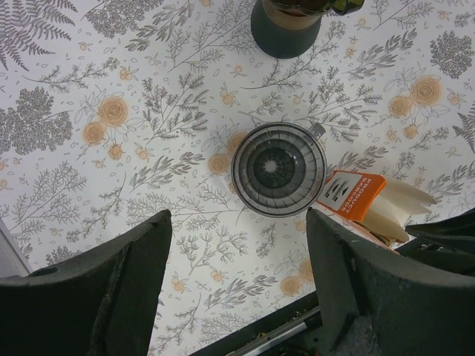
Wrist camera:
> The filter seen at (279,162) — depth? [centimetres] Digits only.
39.3
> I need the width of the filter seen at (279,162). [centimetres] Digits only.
10.4
